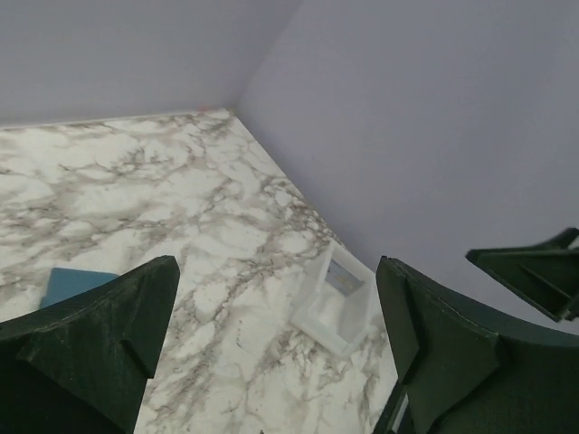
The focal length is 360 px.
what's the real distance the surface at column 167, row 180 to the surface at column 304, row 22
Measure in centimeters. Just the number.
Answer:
45.8
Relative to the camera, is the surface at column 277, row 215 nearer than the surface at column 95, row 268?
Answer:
No
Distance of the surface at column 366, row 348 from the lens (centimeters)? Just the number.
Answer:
68.5
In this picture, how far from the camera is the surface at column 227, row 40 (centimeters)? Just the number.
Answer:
70.1
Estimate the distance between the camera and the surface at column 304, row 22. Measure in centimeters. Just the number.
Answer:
76.8
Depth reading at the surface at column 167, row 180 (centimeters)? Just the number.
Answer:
63.9
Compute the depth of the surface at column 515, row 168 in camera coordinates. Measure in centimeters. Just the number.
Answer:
64.3
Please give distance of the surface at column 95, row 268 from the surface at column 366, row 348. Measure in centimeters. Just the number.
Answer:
49.5
